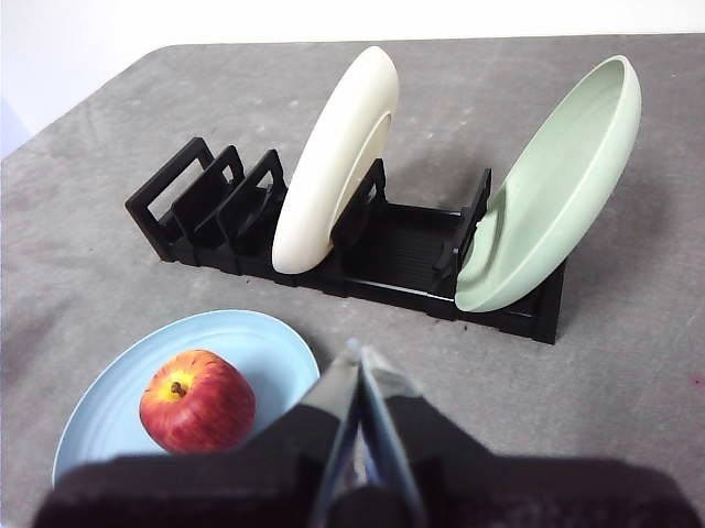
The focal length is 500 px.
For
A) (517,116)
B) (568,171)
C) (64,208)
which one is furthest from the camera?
(64,208)

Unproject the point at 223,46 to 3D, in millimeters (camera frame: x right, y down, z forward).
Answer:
(-258, -404, 931)

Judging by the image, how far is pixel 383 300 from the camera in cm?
43.2

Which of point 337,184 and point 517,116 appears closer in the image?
point 337,184

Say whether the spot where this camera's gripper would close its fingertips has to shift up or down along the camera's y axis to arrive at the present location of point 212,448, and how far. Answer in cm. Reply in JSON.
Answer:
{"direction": "down", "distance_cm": 9.5}

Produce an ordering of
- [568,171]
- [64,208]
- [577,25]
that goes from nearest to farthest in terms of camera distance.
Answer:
[568,171], [64,208], [577,25]

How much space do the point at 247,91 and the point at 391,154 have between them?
31.5cm

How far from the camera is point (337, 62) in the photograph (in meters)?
0.785

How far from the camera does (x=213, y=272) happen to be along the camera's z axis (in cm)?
50.4

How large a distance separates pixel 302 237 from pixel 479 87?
0.418 metres

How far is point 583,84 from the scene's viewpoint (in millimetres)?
362

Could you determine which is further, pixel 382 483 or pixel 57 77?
pixel 57 77

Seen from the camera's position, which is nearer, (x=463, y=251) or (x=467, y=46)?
(x=463, y=251)

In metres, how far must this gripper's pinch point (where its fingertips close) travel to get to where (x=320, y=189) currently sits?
0.208

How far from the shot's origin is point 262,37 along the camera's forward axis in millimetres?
903

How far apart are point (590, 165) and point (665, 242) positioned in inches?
8.56

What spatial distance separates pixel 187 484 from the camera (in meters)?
0.053

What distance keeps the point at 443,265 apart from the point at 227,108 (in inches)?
18.99

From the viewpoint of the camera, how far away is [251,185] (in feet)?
1.565

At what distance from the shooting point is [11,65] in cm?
121.2

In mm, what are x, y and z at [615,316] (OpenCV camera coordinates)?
(194, 41, 382)

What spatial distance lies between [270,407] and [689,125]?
1.645 feet

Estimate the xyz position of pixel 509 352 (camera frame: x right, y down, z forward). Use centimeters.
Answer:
(11.2, 6.9, 37.8)

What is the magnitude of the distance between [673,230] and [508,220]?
0.139 meters

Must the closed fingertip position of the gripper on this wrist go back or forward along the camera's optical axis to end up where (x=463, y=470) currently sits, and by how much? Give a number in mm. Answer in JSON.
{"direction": "back", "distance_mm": 78}

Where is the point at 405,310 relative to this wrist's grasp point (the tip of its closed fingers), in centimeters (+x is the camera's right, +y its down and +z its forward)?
(3.8, 1.6, 29.1)

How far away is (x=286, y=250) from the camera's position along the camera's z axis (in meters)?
0.356
